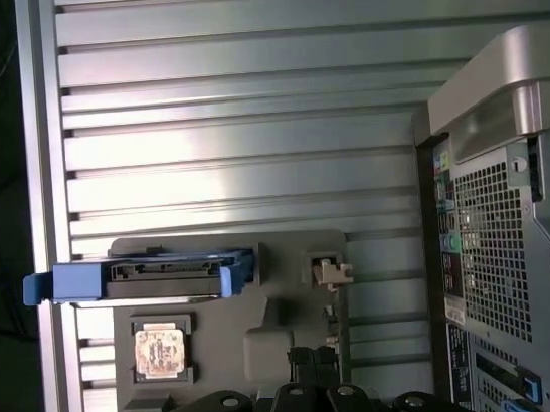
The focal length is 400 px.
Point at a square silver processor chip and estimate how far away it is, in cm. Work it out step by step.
Pixel: (160, 346)
Opposite edges: (159, 324), (161, 378)
Size in the image = sqrt((161 - 159)^2 + (378 - 324)^2) = 54 px
Actual size ≈ 4.8 cm
Distance from the camera = focal length * actual size / size in the image = 400 * 4.8 / 54 = 35.6 cm
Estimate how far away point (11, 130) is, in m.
1.21
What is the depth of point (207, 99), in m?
0.38
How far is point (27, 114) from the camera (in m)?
0.37
